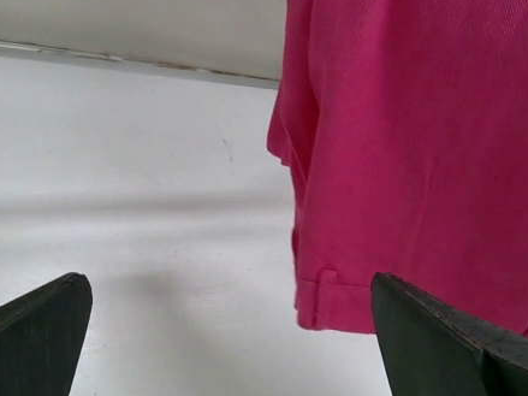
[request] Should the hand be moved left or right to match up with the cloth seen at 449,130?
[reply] right
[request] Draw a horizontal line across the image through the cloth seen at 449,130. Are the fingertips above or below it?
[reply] below
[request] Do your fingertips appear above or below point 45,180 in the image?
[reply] below
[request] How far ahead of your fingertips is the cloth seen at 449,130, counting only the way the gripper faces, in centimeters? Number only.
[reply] 15.7
